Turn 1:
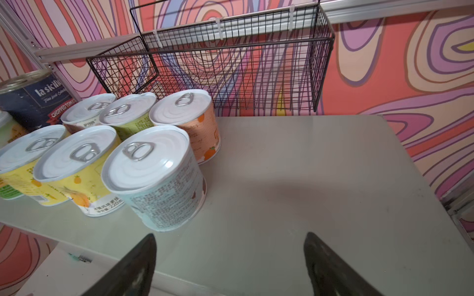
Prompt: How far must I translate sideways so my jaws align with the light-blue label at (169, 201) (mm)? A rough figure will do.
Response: Left 46 millimetres.

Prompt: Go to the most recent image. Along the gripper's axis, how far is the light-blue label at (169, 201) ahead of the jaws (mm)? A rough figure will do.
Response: About 42 millimetres.

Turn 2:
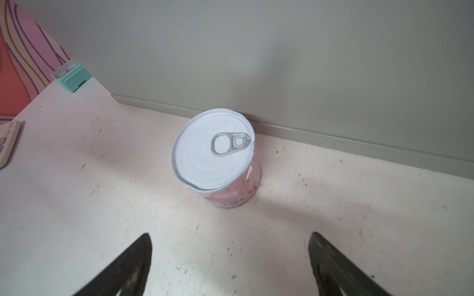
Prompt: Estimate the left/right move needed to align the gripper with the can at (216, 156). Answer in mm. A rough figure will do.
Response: Left 7 millimetres.

